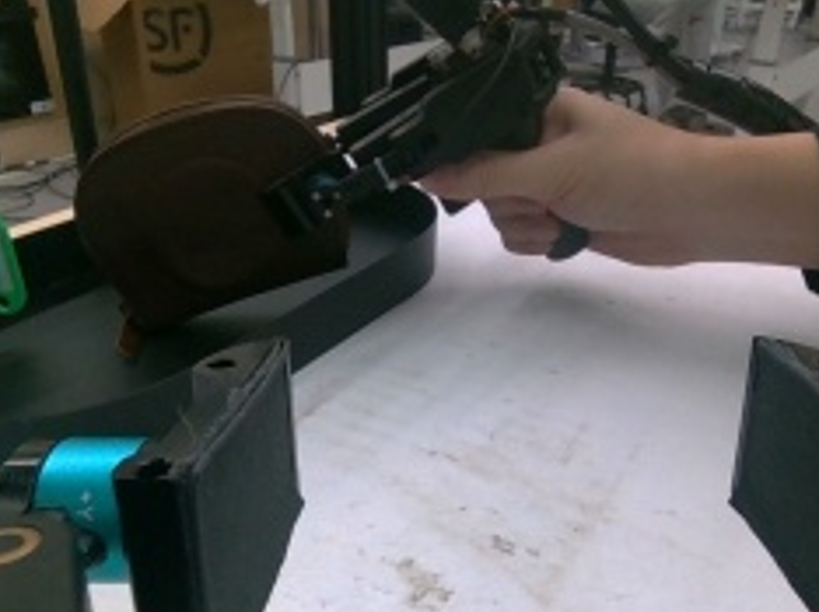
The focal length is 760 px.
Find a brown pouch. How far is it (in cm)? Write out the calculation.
Pixel: (190, 250)
Endpoints: (173, 111), (247, 297)
Apparent span = √((247 - 173)² + (297 - 111)²) = 200 px
Physical span ≈ 8.1 cm
Distance from the camera = focal length × physical span / apparent span = 760 × 8.1 / 200 = 30.8 cm
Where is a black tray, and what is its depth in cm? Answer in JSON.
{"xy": [36, 379], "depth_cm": 30.8}
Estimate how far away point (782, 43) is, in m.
3.534
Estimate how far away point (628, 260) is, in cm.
37.3
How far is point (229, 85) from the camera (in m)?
2.431
